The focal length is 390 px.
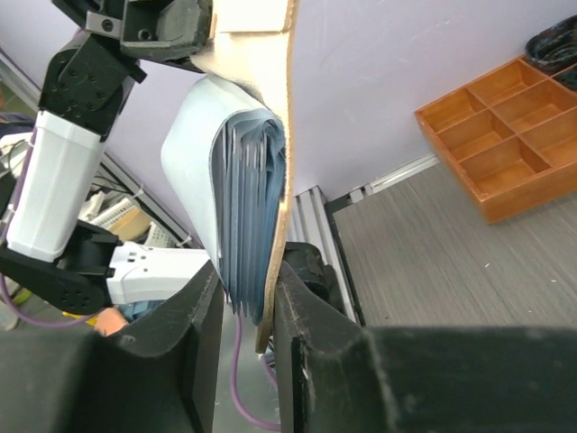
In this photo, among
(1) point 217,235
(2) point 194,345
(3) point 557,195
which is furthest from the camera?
(3) point 557,195

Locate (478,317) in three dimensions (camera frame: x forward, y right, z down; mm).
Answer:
(470, 219, 118)

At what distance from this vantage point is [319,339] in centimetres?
7.5

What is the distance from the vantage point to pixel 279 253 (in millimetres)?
122

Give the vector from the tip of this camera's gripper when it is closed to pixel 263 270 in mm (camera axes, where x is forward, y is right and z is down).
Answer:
(-22, 9, -3)

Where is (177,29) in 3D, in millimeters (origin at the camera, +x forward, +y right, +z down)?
(160, -47, -78)

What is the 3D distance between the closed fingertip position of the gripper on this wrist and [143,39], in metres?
0.126

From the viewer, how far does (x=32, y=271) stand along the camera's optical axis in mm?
375

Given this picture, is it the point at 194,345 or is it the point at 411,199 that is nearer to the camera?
the point at 194,345

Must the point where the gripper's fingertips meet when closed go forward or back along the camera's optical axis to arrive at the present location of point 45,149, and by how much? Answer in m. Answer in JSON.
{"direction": "forward", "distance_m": 0.163}

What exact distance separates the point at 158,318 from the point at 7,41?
0.678 metres

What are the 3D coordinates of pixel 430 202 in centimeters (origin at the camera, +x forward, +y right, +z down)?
(62.1, 21.6, -2.1)

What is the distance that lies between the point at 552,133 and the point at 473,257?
0.679ft

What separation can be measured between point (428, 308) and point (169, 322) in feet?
1.567

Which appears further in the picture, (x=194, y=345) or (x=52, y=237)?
(x=52, y=237)

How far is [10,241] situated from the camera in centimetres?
36.4

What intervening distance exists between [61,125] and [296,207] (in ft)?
1.715

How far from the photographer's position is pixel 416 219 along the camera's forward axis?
2.011 feet

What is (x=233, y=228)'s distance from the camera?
122 mm

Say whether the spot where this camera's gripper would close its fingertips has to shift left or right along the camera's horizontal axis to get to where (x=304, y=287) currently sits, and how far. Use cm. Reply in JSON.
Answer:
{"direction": "right", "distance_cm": 2.1}

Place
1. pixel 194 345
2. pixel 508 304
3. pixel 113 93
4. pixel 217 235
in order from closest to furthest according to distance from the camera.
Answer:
pixel 194 345 < pixel 217 235 < pixel 113 93 < pixel 508 304

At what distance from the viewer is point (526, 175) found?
1.840 ft

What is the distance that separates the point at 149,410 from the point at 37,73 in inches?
27.75

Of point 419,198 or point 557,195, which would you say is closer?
point 557,195

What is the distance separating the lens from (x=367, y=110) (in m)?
0.702

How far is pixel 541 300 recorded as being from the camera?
450 millimetres

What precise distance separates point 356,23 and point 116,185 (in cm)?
49.3
